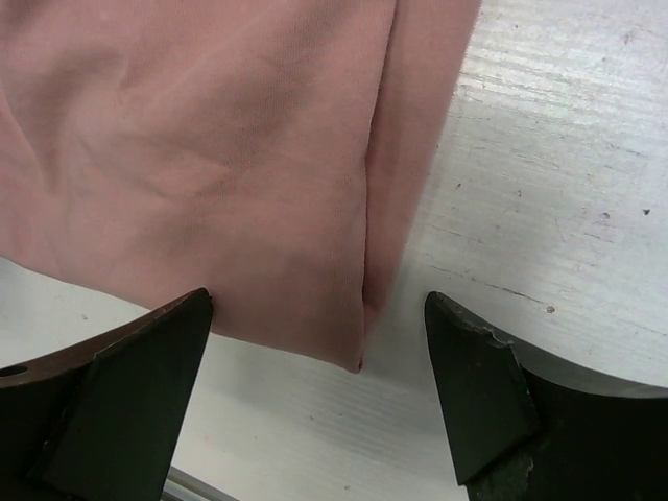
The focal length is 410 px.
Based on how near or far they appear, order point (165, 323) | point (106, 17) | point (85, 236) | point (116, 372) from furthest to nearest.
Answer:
point (85, 236)
point (106, 17)
point (165, 323)
point (116, 372)

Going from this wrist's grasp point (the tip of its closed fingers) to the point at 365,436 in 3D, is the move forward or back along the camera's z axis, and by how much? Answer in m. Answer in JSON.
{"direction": "forward", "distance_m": 0.026}

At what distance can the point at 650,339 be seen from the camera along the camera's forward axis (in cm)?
13.1

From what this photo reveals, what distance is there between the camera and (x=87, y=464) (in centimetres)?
7.7

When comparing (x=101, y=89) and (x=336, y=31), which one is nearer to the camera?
(x=336, y=31)

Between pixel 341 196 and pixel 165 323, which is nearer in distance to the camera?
pixel 165 323

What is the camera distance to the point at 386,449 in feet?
0.57

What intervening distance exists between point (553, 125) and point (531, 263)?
0.04m

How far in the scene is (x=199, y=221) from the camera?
0.480 ft

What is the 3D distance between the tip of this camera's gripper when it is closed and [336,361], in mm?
25

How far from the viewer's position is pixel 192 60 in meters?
0.13

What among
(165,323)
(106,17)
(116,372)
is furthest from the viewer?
(106,17)

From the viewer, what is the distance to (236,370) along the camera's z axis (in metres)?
0.19

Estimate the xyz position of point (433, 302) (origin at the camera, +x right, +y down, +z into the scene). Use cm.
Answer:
(3.5, 1.6, 14.2)

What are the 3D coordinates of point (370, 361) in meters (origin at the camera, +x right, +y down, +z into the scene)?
(0.014, 0.042, 0.165)

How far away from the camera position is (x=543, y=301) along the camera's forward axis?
0.14 meters

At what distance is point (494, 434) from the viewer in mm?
91

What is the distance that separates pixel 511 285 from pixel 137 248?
5.45 inches

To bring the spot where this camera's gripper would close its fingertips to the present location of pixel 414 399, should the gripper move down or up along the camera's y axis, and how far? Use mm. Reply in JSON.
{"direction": "down", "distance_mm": 41}

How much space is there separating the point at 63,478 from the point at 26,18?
151 millimetres

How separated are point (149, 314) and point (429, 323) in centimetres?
9.4

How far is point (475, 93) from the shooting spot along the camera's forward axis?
0.13m

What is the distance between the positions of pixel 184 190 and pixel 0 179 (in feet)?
0.37

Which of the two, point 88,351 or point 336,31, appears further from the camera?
point 336,31

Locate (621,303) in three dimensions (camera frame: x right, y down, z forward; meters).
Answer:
(0.093, 0.015, 0.131)

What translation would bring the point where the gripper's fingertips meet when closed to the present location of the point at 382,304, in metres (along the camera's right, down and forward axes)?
(0.024, 0.001, 0.005)

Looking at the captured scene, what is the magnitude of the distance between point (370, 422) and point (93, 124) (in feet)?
0.52
